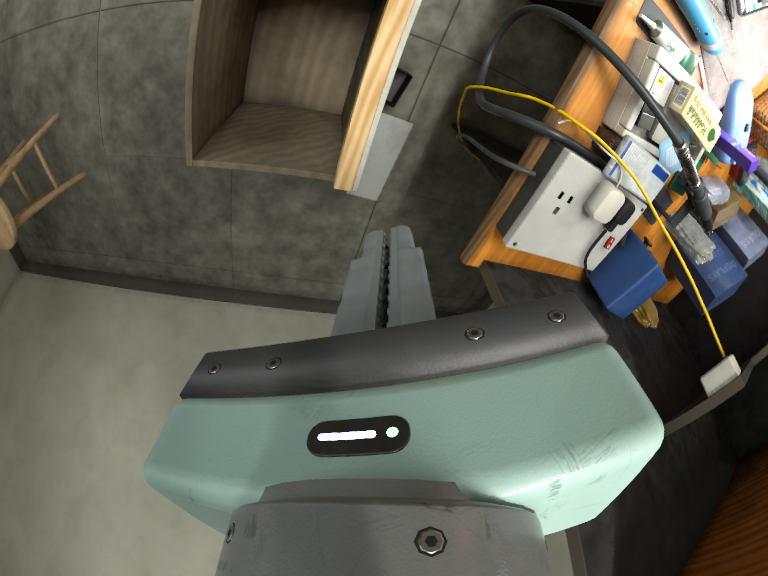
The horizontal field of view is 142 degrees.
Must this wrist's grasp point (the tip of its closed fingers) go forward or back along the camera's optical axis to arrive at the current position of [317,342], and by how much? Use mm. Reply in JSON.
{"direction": "back", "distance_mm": 105}

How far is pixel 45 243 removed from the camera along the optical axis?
3.245 feet

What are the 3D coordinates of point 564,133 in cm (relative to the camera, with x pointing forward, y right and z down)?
(28.9, 21.2, -18.2)

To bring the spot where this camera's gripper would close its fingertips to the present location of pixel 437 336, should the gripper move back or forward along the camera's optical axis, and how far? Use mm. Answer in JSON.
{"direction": "back", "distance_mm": 114}

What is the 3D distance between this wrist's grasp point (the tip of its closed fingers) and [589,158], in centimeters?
31.3

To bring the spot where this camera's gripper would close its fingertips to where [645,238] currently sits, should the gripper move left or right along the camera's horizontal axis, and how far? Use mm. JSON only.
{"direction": "right", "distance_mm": 475}

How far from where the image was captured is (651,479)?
270 mm

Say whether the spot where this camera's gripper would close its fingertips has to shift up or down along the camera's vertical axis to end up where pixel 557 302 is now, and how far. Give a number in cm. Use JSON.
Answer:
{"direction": "down", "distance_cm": 2.8}

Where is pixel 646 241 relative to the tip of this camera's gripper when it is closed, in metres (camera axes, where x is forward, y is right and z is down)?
(0.233, 0.475, -0.060)

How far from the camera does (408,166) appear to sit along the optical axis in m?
1.133

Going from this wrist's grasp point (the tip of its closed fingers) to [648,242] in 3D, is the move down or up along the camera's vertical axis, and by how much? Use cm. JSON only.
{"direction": "up", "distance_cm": 5.8}

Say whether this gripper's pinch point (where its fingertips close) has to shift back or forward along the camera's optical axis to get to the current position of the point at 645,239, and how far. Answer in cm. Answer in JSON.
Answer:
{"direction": "forward", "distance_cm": 23.5}

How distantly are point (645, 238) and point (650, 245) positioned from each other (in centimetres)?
1.6

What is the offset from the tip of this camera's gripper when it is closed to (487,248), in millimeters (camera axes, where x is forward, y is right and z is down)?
(259, 151, -34)

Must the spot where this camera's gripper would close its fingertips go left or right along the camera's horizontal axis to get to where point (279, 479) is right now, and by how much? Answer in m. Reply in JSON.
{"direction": "left", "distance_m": 0.023}

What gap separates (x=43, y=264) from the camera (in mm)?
1067

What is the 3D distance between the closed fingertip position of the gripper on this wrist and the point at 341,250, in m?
1.269

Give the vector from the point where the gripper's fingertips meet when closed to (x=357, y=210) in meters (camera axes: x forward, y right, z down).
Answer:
(1.082, -0.116, -0.300)
